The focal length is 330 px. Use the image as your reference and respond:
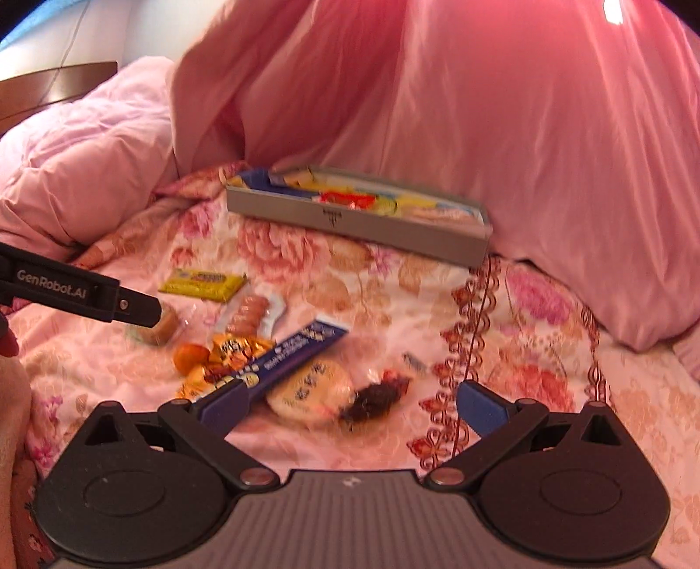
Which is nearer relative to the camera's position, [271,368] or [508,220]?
[271,368]

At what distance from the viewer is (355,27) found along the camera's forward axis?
0.479 m

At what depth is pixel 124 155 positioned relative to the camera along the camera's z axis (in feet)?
1.290

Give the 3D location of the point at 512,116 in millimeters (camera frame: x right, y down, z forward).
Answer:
(276, -326, 445)

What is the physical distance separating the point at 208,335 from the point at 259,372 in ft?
0.335

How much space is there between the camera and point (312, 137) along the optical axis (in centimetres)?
61.1

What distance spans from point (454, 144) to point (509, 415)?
52.2 cm

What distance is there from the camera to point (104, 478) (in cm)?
4.3

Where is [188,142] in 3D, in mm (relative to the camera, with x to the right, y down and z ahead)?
(-285, -279, 457)

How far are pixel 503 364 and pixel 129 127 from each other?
2.266 feet

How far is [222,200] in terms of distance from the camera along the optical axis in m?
0.461

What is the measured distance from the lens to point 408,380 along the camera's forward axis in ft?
0.949

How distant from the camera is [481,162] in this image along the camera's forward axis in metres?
0.496

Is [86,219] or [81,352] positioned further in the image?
[86,219]

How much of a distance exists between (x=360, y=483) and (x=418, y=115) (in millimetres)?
562

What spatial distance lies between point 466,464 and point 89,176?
569 millimetres

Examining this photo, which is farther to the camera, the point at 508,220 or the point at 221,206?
the point at 508,220

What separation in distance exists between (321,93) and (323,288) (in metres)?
0.444

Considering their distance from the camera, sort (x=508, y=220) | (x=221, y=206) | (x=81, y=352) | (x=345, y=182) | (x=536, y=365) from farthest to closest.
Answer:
1. (x=345, y=182)
2. (x=508, y=220)
3. (x=221, y=206)
4. (x=536, y=365)
5. (x=81, y=352)

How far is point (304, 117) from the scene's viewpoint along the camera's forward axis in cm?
57.2

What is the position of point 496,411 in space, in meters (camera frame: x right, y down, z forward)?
(0.046, 0.035, 0.094)

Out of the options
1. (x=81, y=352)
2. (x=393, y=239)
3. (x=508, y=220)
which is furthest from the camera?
(x=508, y=220)

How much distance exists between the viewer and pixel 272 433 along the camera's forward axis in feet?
0.737
